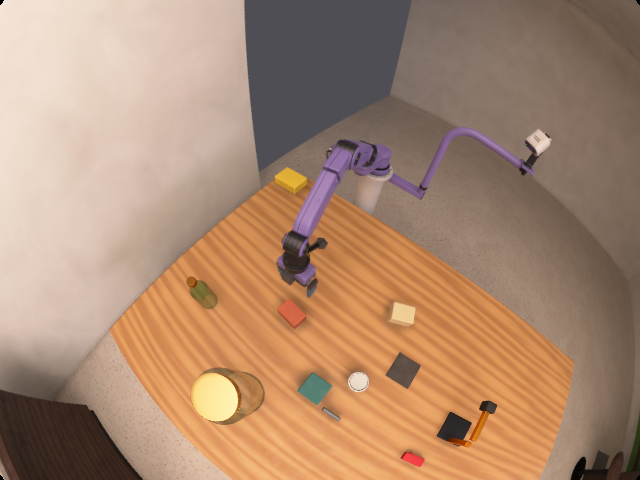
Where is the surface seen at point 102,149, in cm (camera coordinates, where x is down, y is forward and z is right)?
(-46.6, 80.4, -112.0)

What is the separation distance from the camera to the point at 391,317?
0.804 meters

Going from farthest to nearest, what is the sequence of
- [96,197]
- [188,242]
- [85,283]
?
[188,242] > [85,283] > [96,197]

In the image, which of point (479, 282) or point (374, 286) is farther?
point (479, 282)

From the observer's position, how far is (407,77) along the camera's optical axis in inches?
137.40

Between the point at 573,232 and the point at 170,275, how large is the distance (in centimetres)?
522.4

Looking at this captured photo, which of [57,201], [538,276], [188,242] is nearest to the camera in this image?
[57,201]

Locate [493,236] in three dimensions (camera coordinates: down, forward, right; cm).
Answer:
(-3.9, 215.8, 191.5)

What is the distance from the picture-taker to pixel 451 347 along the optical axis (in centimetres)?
78.6

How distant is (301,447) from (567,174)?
516.0 cm

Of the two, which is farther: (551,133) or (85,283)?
(551,133)

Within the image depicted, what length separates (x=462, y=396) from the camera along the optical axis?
67.0 centimetres

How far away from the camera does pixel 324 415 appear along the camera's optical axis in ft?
2.104

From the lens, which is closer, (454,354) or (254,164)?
(454,354)

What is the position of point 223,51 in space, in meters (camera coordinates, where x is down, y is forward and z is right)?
(-1.138, 1.044, -0.583)

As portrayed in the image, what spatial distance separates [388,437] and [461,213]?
235.5cm

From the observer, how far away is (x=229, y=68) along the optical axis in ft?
3.827

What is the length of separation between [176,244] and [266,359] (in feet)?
4.566

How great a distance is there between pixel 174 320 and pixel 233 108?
1383 mm

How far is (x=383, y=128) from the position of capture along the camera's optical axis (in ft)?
10.242

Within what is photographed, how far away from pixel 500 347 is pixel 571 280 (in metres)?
2.816

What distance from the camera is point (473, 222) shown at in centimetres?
224.0

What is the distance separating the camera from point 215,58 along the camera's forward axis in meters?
1.039
